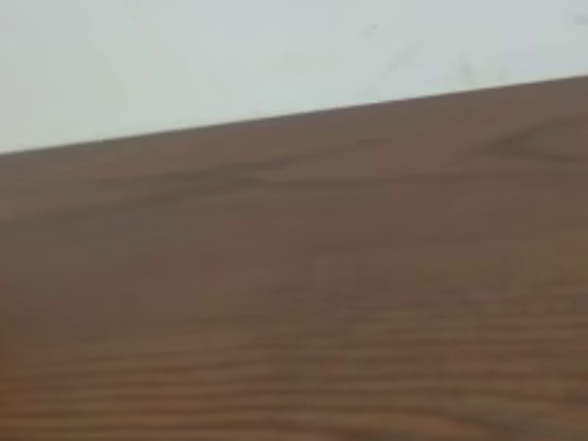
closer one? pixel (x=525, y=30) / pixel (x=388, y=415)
pixel (x=388, y=415)
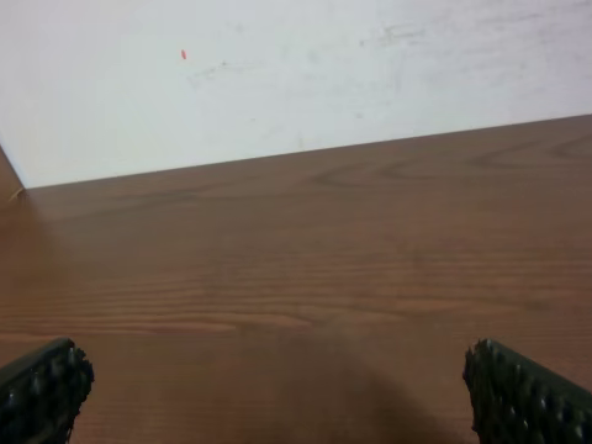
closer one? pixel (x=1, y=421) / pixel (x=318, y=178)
pixel (x=1, y=421)
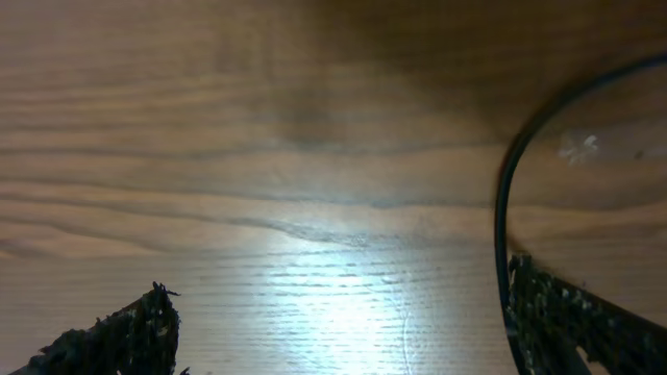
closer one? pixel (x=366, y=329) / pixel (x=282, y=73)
pixel (x=282, y=73)
